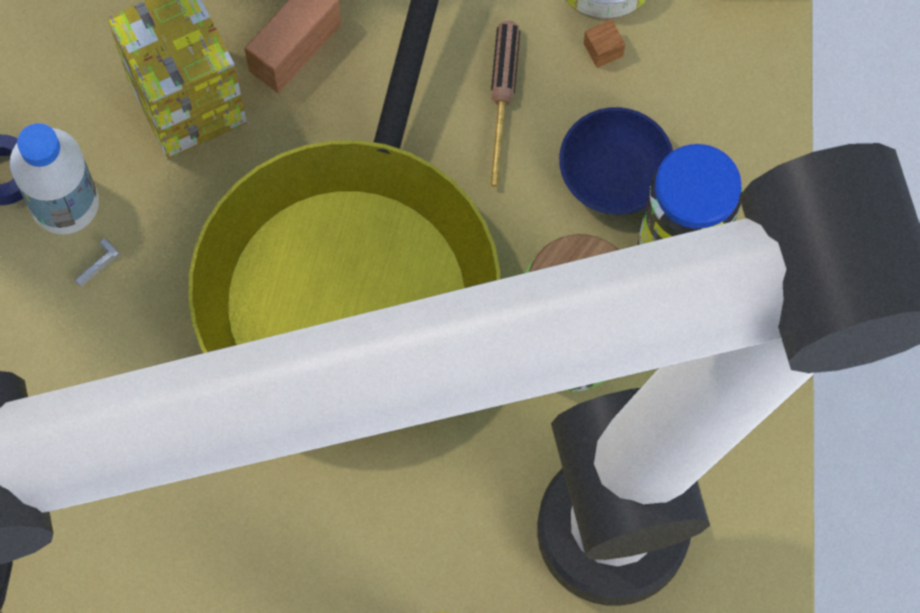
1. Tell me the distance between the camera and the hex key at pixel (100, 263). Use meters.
1.8 meters
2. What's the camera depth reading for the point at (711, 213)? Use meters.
1.6 meters
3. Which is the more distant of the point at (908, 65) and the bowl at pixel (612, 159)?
the point at (908, 65)
